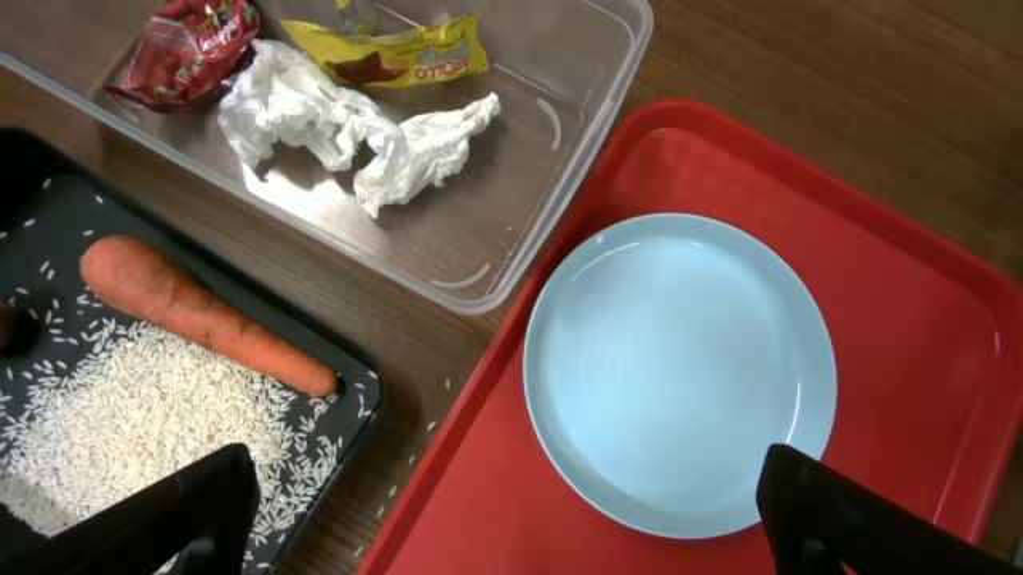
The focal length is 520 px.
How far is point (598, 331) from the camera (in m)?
0.318
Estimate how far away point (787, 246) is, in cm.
34.0
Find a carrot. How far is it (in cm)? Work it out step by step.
Location: (136, 280)
Edge pixels: (84, 253), (334, 378)
Size in pixels = √((334 - 84)² + (378 - 253)²) = 280 px
True size ≈ 14.8 cm
Distance from the camera = focal length × true size / size in pixels = 520 × 14.8 / 280 = 27.5 cm
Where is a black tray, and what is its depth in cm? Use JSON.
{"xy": [58, 197], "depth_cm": 31.5}
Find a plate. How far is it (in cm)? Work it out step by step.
Location: (680, 366)
Edge pixels: (569, 484), (784, 263)
Size in pixels = √((784 - 569)² + (484 - 263)²) = 308 px
True size ≈ 18.6 cm
Distance from the camera = focal length × true size / size in pixels = 520 × 18.6 / 308 = 31.4 cm
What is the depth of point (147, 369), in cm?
29.6
